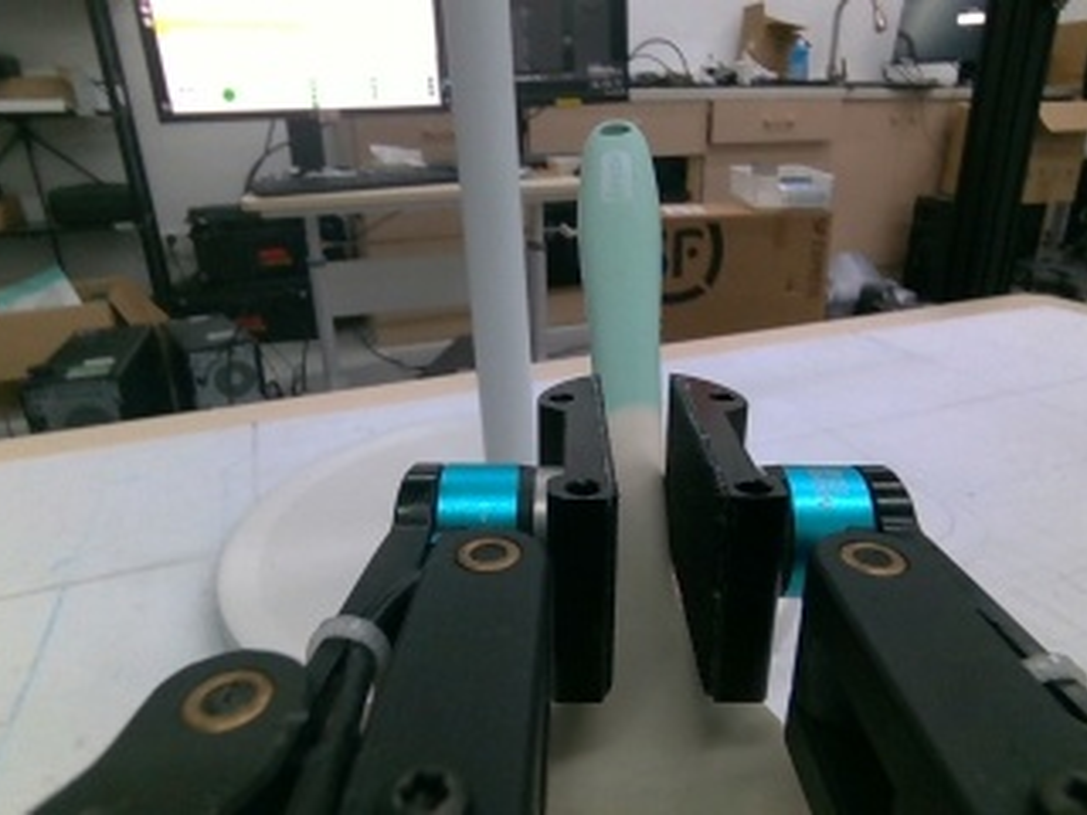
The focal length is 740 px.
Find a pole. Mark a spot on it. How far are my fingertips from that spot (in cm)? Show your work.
Where the fingertips would meet: pixel (626, 455), depth ≈ 11.4 cm
Pole: pixel (494, 239), depth ≈ 23.3 cm
Forward = object depth - fingertip depth = 23.3 - 11.4 = 11.9 cm
Right of the fingertips ≈ -3.2 cm
Down from the fingertips ≈ -6.0 cm
Total distance = √(forward² + right² + down²) = √(11.9² + (-3.2)² + (-6.0)²) = 13.7 cm
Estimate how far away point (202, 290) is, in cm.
246.4
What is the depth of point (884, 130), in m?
2.987
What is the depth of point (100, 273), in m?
2.641
